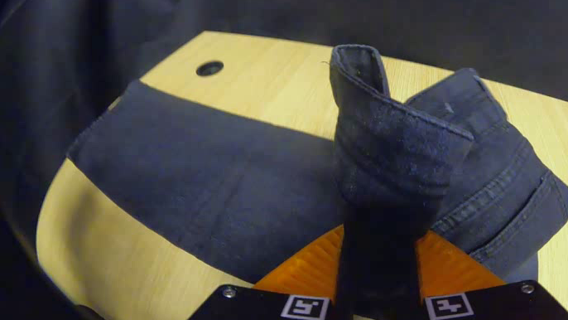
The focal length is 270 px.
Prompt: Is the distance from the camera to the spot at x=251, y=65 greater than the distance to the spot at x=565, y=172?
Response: yes

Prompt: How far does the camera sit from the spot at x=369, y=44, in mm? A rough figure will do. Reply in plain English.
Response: About 439 millimetres from the camera.

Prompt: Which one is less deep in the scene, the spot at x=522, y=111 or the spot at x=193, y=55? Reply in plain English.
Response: The spot at x=522, y=111, by the look of it.

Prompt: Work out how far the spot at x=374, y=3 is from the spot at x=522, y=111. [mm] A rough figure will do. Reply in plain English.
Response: I get 351 millimetres.

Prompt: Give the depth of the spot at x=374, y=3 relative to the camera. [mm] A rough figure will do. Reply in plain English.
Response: 364 millimetres.

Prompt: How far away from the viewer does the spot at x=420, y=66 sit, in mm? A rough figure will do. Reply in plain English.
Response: The camera is 418 millimetres from the spot at x=420, y=66.

